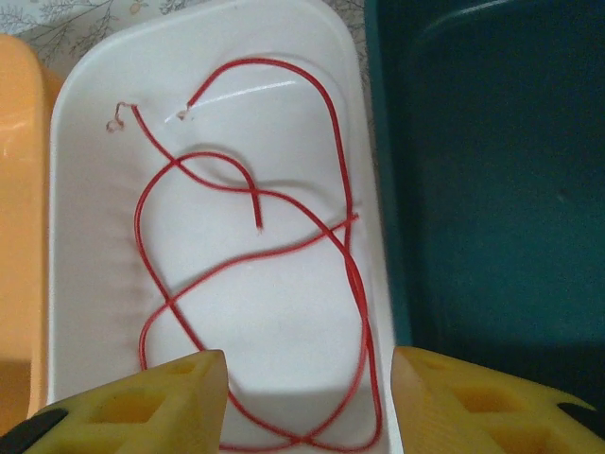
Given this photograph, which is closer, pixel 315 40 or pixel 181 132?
pixel 315 40

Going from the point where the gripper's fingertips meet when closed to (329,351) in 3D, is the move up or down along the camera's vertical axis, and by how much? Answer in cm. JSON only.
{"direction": "down", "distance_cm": 3.2}

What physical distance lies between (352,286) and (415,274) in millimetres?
35

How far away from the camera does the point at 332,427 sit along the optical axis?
19.4 centimetres

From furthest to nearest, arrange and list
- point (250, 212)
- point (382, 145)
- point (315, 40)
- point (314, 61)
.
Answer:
point (250, 212) → point (314, 61) → point (315, 40) → point (382, 145)

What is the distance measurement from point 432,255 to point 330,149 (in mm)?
81

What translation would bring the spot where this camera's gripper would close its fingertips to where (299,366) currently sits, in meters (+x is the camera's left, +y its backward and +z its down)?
(0.005, -0.110, 0.042)

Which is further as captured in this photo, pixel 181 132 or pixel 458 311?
pixel 181 132

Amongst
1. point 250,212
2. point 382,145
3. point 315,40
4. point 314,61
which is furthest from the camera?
point 250,212

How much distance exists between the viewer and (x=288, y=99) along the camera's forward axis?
0.730 ft

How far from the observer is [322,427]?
7.66 inches

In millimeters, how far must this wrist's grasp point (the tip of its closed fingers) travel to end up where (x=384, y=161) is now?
82

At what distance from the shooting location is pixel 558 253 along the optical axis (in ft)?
0.577

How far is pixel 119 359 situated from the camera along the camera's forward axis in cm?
20.8

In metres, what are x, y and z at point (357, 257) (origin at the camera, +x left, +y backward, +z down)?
(-0.028, -0.199, 0.017)

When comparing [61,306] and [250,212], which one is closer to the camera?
[61,306]

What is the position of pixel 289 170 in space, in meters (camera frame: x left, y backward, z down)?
(0.009, -0.219, -0.033)

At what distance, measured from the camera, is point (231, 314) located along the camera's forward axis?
0.718 feet

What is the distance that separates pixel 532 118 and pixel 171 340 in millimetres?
237

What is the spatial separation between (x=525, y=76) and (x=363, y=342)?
161 millimetres

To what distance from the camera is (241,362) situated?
213 millimetres

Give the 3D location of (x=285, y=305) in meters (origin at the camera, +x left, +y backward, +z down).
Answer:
(0.011, -0.210, 0.045)

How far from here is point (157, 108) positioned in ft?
0.765

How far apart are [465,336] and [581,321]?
0.052 meters

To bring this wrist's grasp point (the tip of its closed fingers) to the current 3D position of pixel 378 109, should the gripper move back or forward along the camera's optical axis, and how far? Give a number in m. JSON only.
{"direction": "forward", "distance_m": 0.051}

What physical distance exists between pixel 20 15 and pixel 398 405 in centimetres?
40.4

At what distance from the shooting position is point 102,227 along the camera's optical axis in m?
0.210
